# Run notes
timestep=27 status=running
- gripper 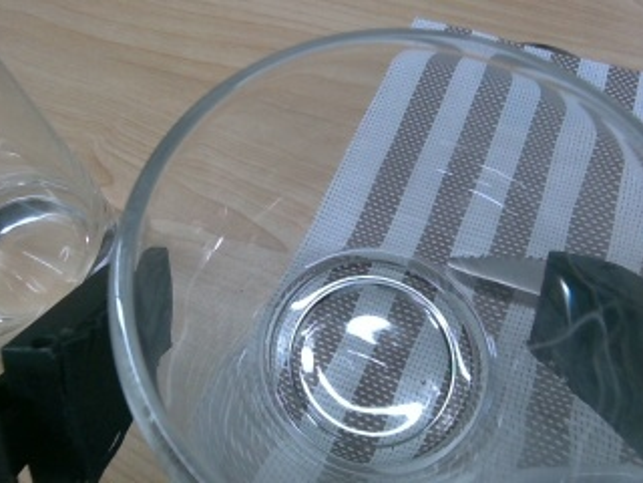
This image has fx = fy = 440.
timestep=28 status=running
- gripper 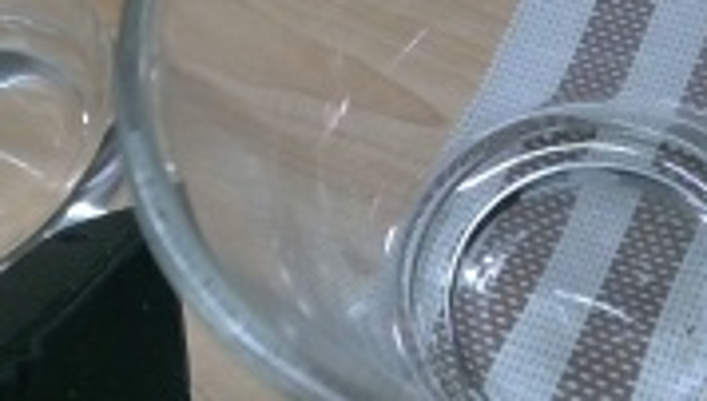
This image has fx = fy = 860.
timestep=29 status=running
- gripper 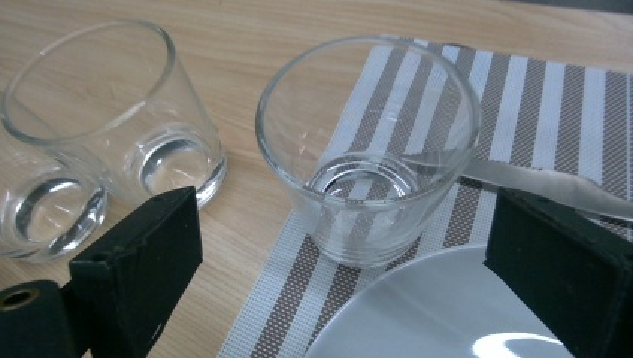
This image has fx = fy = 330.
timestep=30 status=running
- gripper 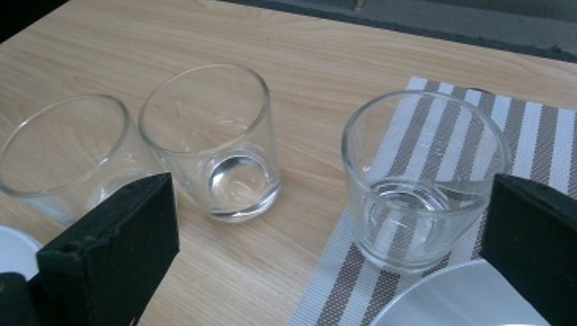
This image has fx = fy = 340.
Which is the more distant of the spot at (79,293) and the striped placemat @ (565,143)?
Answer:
the striped placemat @ (565,143)
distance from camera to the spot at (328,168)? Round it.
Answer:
25 centimeters
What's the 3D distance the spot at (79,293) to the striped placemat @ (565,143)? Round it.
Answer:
30 centimeters
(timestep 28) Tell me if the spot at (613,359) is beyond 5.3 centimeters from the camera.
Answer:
yep
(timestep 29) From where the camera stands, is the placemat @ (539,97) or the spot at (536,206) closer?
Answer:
the spot at (536,206)
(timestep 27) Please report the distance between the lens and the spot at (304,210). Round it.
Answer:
15 centimeters
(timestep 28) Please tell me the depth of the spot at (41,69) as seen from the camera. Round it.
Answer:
17 centimeters
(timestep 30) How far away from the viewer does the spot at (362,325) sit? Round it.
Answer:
19 centimeters
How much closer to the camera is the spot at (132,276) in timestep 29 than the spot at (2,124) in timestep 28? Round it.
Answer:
11 centimeters
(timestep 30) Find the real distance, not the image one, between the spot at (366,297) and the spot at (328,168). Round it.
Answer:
10 centimeters
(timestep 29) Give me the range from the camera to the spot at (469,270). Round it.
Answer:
14 centimeters
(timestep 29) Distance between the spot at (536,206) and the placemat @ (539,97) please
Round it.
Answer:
16 centimeters
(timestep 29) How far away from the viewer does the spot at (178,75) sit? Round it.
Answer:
14 centimeters
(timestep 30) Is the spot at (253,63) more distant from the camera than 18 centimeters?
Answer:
yep
